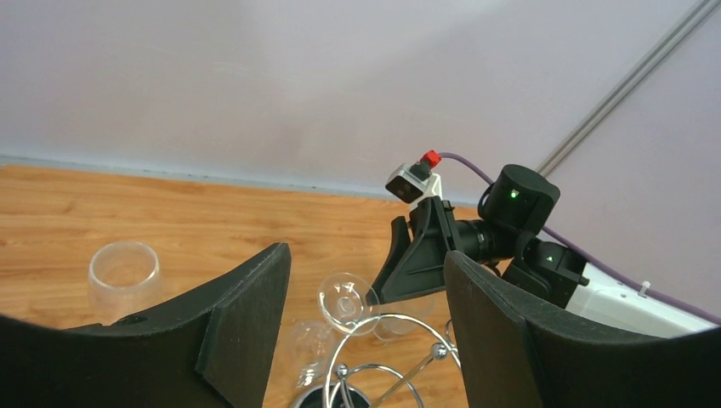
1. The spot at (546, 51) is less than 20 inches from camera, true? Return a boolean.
False
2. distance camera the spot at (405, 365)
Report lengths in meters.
The camera is 0.618 meters from the spot at (405, 365).
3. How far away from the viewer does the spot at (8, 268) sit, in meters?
It's about 0.476 meters away.
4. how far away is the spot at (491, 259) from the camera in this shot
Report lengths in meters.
0.434 meters, roughly.
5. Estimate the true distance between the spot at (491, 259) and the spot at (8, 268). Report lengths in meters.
I'd say 0.617 meters.
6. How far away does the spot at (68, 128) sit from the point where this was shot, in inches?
The camera is 22.8 inches from the spot at (68, 128).
